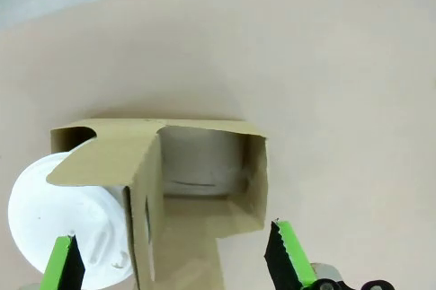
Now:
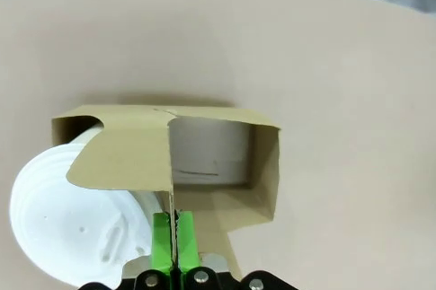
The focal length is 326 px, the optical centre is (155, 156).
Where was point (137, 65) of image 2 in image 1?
[133, 91]
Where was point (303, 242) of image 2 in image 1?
[341, 246]
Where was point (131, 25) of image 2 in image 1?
[119, 50]
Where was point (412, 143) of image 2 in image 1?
out of view
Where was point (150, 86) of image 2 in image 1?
[151, 112]
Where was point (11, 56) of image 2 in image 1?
[3, 104]
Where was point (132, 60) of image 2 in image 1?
[127, 87]
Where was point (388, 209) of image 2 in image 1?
[426, 195]
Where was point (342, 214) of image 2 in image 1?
[379, 209]
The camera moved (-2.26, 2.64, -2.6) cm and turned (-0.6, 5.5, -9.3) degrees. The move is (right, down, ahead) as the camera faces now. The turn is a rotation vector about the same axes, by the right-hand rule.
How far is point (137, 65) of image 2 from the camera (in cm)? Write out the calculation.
Same point in image 1: (133, 91)
Lens distortion: small
Without the rotation = (133, 91) rotated by (0.6, -5.5, 9.3) degrees = (113, 82)
Disparity in x = 113 - 137 = -24 px
Pixels from centre = 113 - 155 = -42 px
Depth = (focal length * move right - pixels from centre * move ahead) / disparity = (326 * (-2.26) - (-42) * (-2.6)) / (-24) = (-736.76 - 109.2) / (-24) = -845.96 / (-24) = 35.2 cm
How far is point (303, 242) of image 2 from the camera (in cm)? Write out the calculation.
Same point in image 1: (341, 246)
Lens distortion: too large to triangulate
Estimated depth ≈ 39.7 cm
